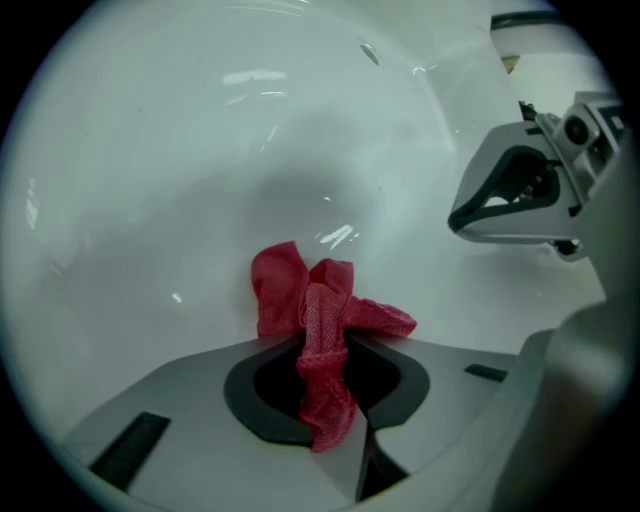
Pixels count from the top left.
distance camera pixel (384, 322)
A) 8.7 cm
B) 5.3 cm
A

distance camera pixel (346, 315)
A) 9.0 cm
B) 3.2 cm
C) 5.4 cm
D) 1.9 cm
A

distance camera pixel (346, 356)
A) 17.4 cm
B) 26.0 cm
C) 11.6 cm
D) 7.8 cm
D

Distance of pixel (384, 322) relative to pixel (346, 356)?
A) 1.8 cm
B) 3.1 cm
B

